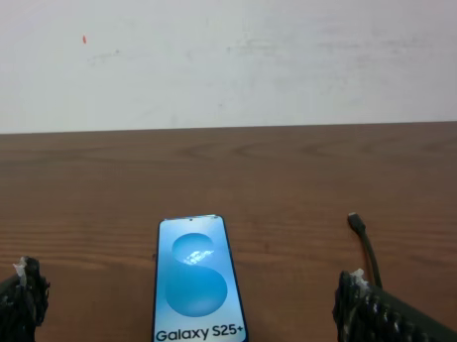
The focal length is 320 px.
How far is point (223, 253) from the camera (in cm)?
32.1
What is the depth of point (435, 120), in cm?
59.8
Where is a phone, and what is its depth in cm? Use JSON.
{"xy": [200, 326], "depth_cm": 25.5}
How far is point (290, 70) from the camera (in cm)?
56.3
